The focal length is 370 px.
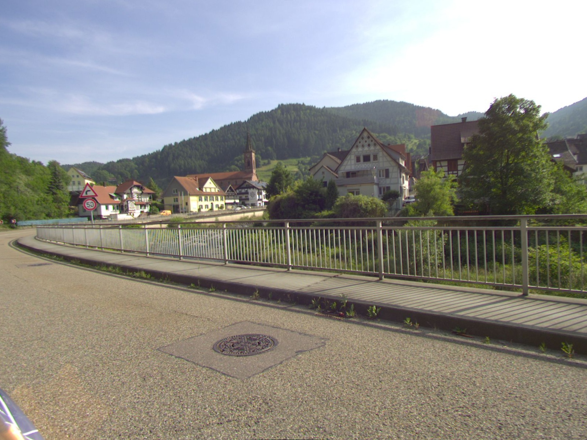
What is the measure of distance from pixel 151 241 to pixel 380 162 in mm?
48745

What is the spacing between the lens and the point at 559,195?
33583 mm

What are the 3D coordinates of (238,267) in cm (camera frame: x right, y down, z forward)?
(-135, 112, 900)

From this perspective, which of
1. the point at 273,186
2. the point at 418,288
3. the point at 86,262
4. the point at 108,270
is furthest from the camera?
the point at 273,186

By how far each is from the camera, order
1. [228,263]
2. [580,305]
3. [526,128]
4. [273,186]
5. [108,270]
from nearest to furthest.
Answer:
[228,263] → [108,270] → [580,305] → [526,128] → [273,186]

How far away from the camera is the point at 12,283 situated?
8746 mm

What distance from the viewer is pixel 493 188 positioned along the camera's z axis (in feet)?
111

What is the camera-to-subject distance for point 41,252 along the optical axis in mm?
18432

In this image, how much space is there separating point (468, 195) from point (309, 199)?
25.3 meters

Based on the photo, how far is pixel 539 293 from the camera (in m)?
21.5

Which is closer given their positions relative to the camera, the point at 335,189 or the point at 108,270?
the point at 108,270

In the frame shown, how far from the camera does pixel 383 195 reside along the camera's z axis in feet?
188

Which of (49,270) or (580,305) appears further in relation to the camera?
(580,305)

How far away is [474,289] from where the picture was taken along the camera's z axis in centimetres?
2286

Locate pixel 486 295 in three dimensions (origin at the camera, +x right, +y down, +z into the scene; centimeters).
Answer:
(1198, 454, 2283)

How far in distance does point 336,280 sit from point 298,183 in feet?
95.9

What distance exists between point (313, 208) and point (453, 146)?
23158mm

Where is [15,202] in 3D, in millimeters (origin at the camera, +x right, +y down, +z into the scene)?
(-51489, -3081, 67436)

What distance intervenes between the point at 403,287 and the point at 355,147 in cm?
3664

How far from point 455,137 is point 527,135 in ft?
82.5

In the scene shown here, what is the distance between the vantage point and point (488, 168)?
31.9 m

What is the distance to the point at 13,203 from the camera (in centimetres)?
6725

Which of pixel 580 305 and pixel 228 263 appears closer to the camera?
pixel 228 263
